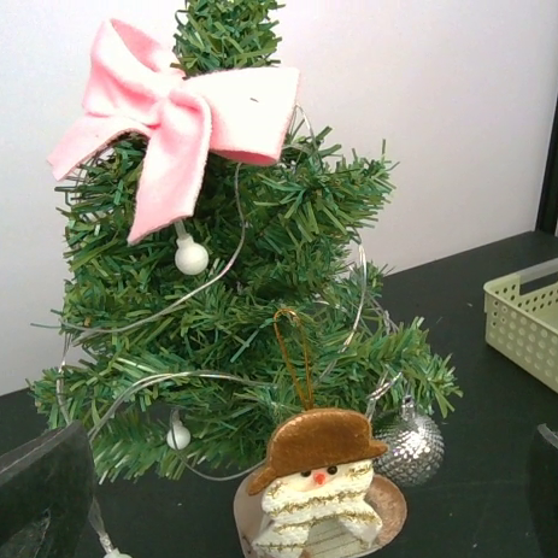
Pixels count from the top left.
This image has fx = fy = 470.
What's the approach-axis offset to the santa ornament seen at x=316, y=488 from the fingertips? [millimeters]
81 millimeters.
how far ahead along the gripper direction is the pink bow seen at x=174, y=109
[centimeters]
12.6 centimeters.
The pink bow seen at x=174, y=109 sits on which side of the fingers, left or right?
Left.
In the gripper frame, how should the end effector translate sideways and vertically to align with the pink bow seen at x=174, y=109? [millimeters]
55 millimeters to the left, 57 millimeters up.
